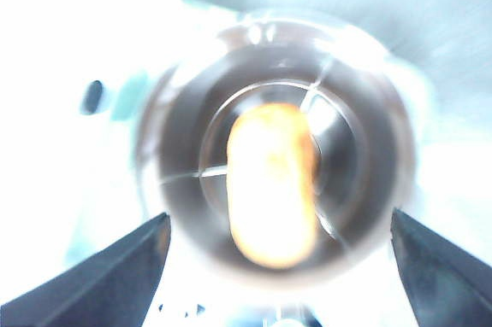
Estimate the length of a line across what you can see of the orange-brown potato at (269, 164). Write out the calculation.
Real size ≈ 9.8 cm
Edges: (267, 103), (274, 268)
Size in the image = √((274 − 267)² + (268 − 103)²) = 165 px
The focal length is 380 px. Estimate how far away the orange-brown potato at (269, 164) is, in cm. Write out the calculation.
Distance = focal length × real size ÷ size in the image = 380 × 9.8 ÷ 165 = 22.6 cm
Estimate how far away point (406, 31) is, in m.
0.36
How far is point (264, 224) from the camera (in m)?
0.22
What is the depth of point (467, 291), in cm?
8.0
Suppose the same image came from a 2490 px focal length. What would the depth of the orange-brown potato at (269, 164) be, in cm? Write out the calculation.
Distance = focal length × real size ÷ size in the image = 2490 × 9.8 ÷ 165 = 147.9 cm
